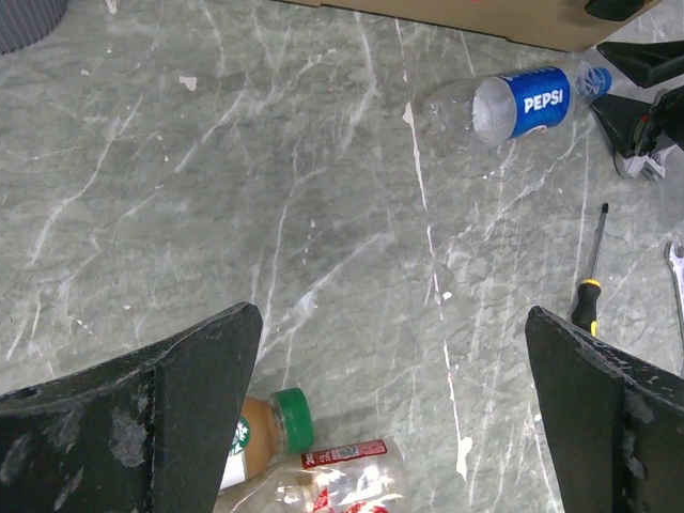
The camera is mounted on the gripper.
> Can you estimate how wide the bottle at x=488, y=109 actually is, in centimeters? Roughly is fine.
approximately 5 centimeters
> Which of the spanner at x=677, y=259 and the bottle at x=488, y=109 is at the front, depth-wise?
the bottle
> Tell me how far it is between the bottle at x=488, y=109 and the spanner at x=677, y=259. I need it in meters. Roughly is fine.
approximately 0.30 meters
